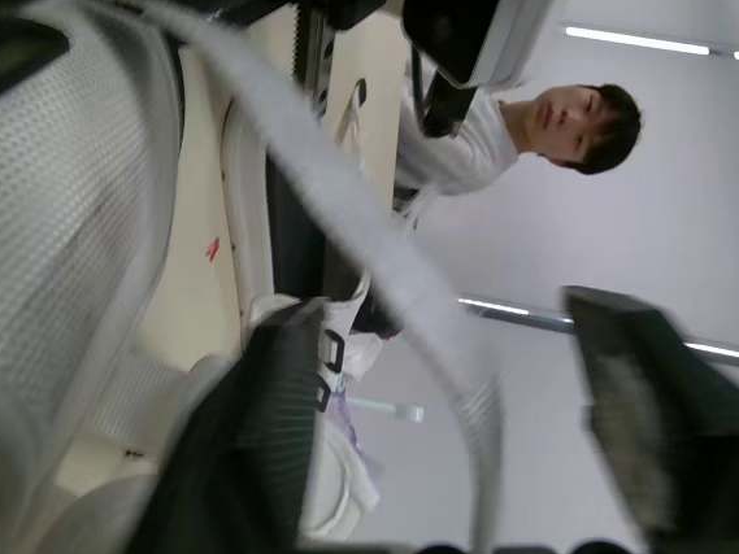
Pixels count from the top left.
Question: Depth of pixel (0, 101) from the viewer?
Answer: It's 81 mm away.

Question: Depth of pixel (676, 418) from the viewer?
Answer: It's 68 mm away.

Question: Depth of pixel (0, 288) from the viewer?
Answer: It's 85 mm away.

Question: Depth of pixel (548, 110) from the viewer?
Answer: It's 1002 mm away.

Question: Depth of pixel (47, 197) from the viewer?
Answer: It's 88 mm away.

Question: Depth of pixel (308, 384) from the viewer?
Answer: It's 91 mm away.

